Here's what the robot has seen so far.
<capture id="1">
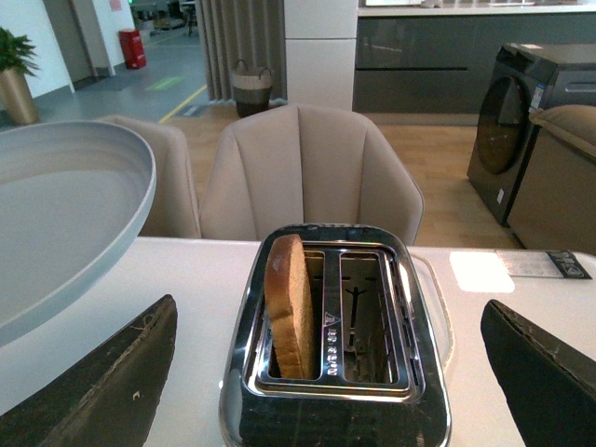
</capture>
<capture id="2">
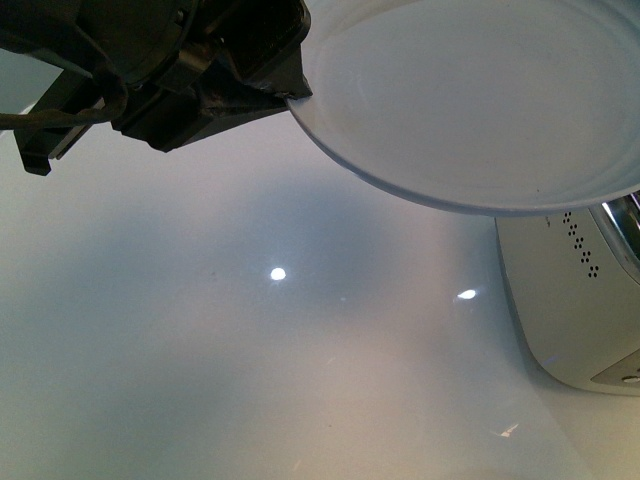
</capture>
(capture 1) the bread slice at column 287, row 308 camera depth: 0.267 meters
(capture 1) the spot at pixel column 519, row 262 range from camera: 0.656 meters
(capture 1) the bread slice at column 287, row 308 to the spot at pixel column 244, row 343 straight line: 0.046 meters
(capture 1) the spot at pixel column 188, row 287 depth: 0.622 meters
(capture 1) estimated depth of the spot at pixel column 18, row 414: 0.061 meters
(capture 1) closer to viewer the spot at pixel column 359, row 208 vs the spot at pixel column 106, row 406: The spot at pixel column 106, row 406
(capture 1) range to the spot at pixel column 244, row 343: 0.281 meters
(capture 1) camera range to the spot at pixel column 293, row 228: 0.408 meters
